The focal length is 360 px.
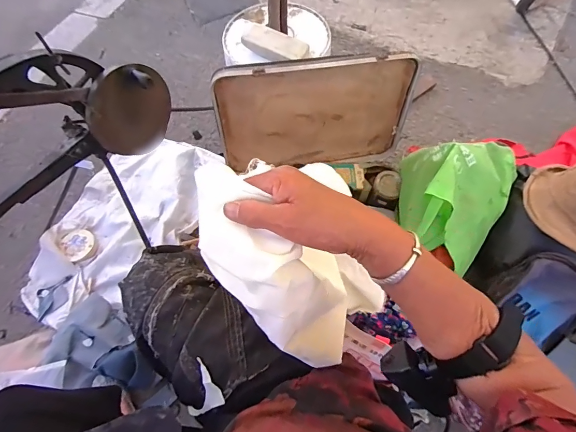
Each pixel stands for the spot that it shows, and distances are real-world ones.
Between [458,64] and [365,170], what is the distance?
0.744 metres

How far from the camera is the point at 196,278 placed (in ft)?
1.700

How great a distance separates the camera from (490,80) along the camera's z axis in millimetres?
1372

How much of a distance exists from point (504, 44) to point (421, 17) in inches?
14.74

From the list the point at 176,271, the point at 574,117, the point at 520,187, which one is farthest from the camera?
the point at 574,117

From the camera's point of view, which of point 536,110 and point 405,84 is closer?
point 405,84

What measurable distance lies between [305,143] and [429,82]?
64.4 cm

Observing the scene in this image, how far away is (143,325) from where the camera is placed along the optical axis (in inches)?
19.61

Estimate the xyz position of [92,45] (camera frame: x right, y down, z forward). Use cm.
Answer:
(-102.5, -89.4, 187.3)

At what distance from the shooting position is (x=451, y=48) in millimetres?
1469

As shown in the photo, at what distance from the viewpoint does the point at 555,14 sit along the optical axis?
1.580 m

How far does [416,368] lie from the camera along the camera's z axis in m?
0.314

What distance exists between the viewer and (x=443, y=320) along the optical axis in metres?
0.292

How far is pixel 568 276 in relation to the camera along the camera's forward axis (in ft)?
2.584

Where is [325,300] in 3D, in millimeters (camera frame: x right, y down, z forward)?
(38, 87, 371)

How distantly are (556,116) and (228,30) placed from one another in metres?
1.163

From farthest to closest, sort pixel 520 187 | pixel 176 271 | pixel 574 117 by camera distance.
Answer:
pixel 574 117 > pixel 520 187 > pixel 176 271

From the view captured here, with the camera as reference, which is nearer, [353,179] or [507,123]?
[353,179]

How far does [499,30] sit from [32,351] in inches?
82.73

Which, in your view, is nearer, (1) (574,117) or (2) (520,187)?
(2) (520,187)

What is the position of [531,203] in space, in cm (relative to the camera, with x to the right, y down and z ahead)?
(58.2, -2.9, 85.4)

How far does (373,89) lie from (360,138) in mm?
163

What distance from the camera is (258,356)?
0.475m
